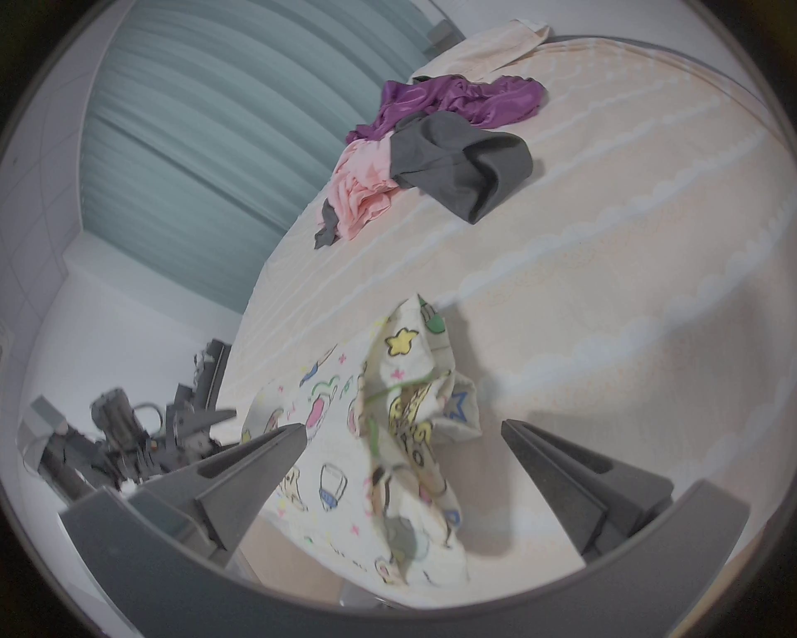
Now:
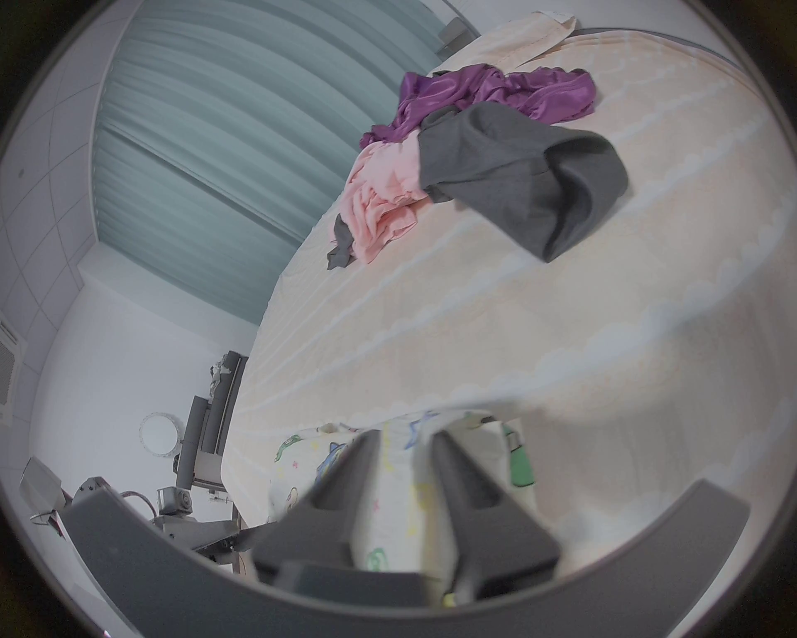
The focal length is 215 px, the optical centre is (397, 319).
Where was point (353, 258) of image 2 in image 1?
[337, 237]
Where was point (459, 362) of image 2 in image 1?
[411, 293]
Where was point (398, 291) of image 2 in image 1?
[373, 256]
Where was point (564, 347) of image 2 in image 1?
[477, 272]
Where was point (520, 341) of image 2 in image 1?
[450, 273]
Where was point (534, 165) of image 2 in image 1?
[455, 158]
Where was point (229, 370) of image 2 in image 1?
[212, 358]
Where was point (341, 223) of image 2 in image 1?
[328, 206]
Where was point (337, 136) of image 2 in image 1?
[326, 128]
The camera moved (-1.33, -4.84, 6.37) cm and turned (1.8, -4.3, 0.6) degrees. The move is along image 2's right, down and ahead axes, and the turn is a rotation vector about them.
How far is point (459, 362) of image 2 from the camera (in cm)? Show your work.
Match in image 1: (411, 293)
Lens distortion: small
Without the rotation = (411, 293) rotated by (-1.8, 4.3, -0.6) degrees = (427, 299)
Parallax in y = 299 − 362 = -63 px
Pixels from centre = 299 − 319 = -20 px
Depth = (focal length × move down − pixels from centre × move ahead) / parallax = (215 × (-4.84) − (-20) × 6.37) / (-63) = (-1040.6 − (-127.4)) / (-63) = -913.2 / (-63) = 14.5 cm
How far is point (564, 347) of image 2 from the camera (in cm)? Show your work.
Match in image 1: (477, 272)
Lens distortion: too large to triangulate
Depth ≈ 9.7 cm
